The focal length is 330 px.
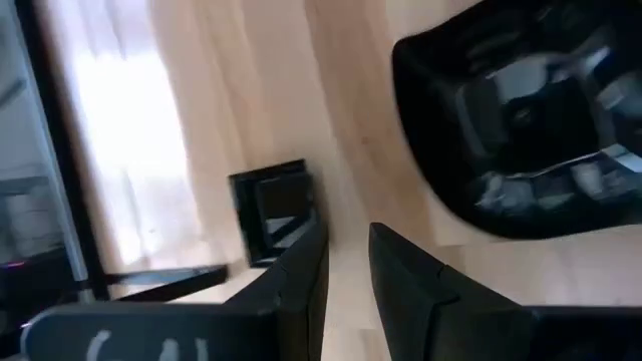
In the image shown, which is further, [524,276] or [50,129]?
[50,129]

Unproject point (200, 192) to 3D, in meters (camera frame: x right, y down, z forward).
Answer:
(-0.095, 0.006, 0.249)

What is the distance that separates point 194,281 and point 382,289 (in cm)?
17.2

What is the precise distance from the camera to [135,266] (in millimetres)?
317

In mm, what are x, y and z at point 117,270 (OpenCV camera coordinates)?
(-215, 90, 337)

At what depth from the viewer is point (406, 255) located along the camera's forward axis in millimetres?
80

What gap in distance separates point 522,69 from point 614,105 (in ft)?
0.100

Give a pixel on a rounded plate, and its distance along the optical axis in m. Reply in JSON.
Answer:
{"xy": [522, 130], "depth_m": 0.120}

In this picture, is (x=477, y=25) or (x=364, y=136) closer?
(x=477, y=25)

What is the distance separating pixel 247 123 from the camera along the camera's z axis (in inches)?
8.45

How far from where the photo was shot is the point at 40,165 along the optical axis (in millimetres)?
347

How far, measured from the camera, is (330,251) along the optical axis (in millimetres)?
196

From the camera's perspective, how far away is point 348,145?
0.586 feet

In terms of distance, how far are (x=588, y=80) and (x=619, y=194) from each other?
0.039 metres

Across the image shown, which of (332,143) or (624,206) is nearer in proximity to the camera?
(624,206)

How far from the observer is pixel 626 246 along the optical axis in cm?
12.4

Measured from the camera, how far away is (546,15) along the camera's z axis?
4.34 inches

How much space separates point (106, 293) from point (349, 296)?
30.1 cm
